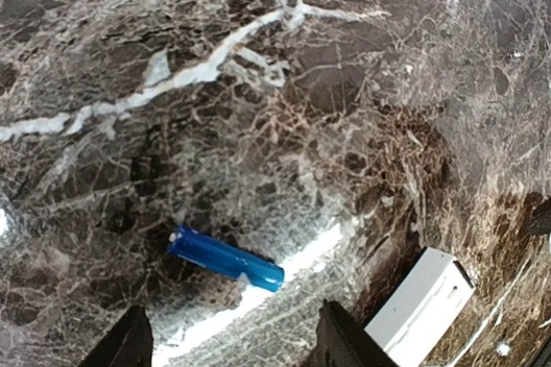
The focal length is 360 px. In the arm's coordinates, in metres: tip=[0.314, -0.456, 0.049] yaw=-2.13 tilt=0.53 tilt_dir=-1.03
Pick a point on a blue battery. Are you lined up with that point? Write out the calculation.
Blue battery: at (199, 249)
Where the gripper would land: (212, 284)
Gap right in the image ≈ -0.006 m
Gap up in the image ≈ 0.017 m
Image right, in the arm's axes = (cos(yaw), sin(yaw)) = (cos(-2.13), sin(-2.13)) = (-0.531, -0.848)
Image up, in the arm's axes = (-sin(yaw), cos(yaw)) = (0.848, -0.531)
Move = gap right × image right + gap up × image up = -0.006 × (-0.531, -0.848) + 0.017 × (0.848, -0.531) = (0.018, -0.004) m
Goal = tip + move = (0.314, -0.456) + (0.018, -0.004) = (0.332, -0.460) m
Length of the move = √(0.018² + (-0.004)²) = 0.018 m
Lined up (within 0.02 m)? 0.018 < 0.02, so yes
